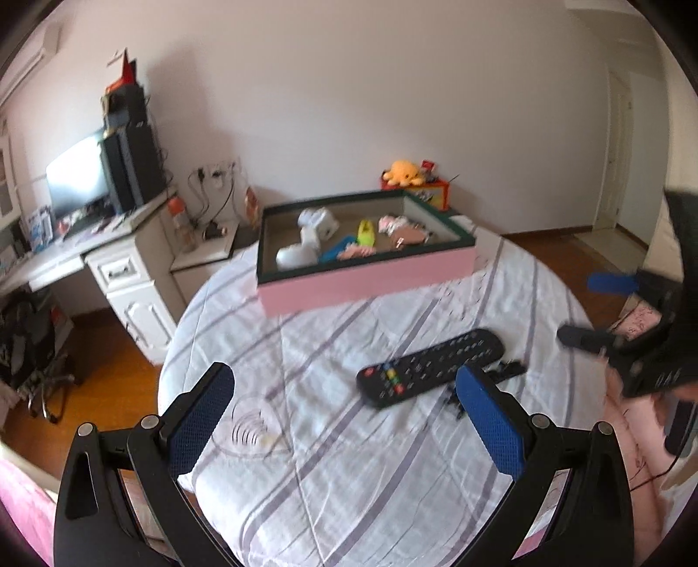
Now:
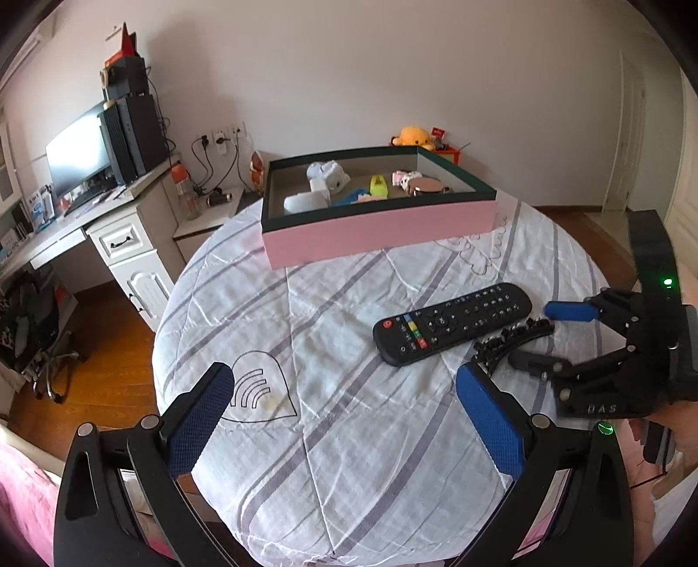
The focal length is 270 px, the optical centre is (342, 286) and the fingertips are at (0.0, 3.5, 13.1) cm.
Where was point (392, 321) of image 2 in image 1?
[373, 369]
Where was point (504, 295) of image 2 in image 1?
[479, 341]
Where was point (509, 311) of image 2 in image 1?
[481, 356]
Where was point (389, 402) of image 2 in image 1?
[370, 440]
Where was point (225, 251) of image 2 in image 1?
[224, 297]
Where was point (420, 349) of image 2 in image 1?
[397, 394]
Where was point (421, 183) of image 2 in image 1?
[405, 234]
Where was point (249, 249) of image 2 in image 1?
[246, 296]
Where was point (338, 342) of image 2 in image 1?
[326, 387]
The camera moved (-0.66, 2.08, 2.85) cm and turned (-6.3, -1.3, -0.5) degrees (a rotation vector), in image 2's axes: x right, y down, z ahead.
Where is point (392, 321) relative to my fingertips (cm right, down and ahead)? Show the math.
Match in image 1: (373, 369)
Lens distortion: too large to triangulate
Depth ≈ 20.6 cm
Right of the camera = (x − centre x) × depth / focal length = (392 − 342) × 20.6 / 270 = 3.8 cm
Down from the camera = (y − centre y) × depth / focal length = (321 − 286) × 20.6 / 270 = 2.7 cm
Offset = (right, down, depth) − fingertips = (3.8, 2.7, 20.6) − (0.0, 3.5, 13.1) = (3.8, -0.8, 7.5) cm
Would the fingertips close on that exact spot? no
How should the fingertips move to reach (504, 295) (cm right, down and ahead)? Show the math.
Match in image 1: (479, 341)
Lens distortion: too large to triangulate
Depth ≈ 20.9 cm
Right of the camera ≈ 14.5 cm
Down from the camera ≈ 0.8 cm
Offset = (right, down, depth) − fingertips = (14.5, 0.8, 20.9) − (0.0, 3.5, 13.1) = (14.5, -2.7, 7.8) cm
Would the fingertips close on that exact spot? no
